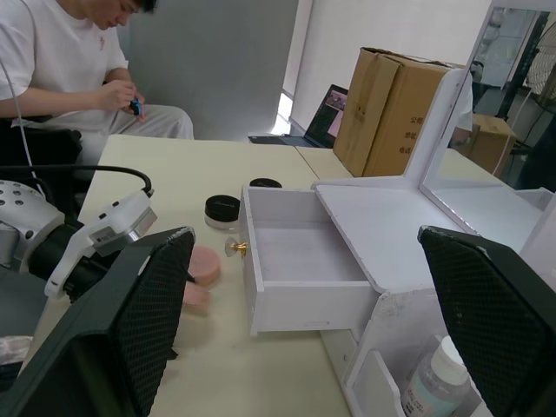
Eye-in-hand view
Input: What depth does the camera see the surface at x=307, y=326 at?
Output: 26.6 cm
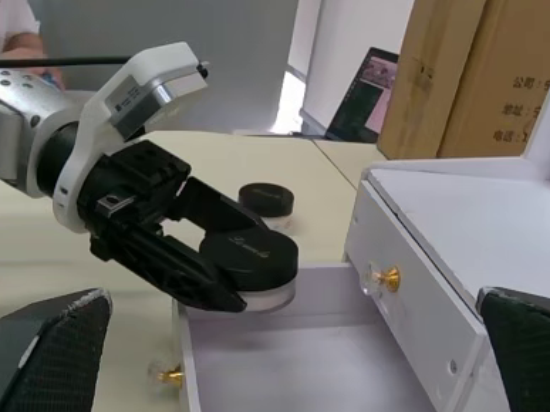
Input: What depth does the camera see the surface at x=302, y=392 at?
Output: 32.4 cm
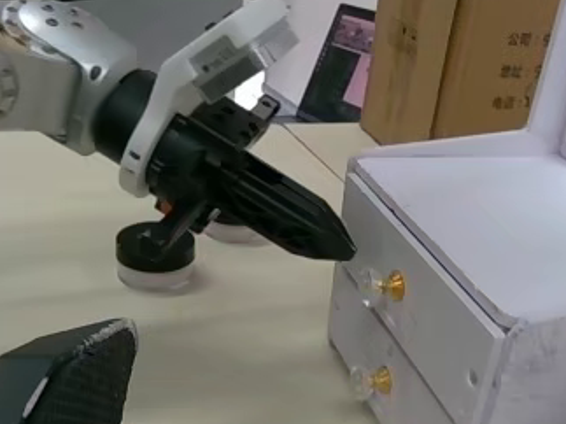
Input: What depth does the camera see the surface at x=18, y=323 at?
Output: 40.9 cm
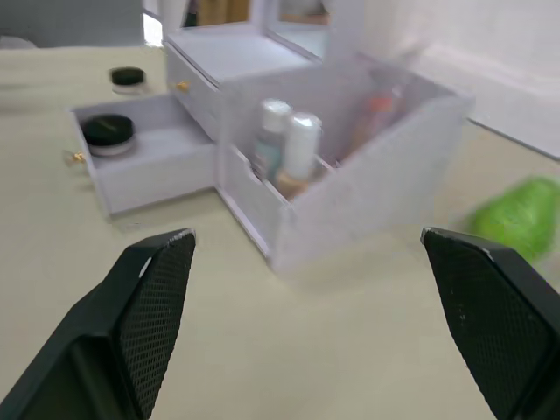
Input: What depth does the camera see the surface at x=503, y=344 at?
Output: 6.7 cm
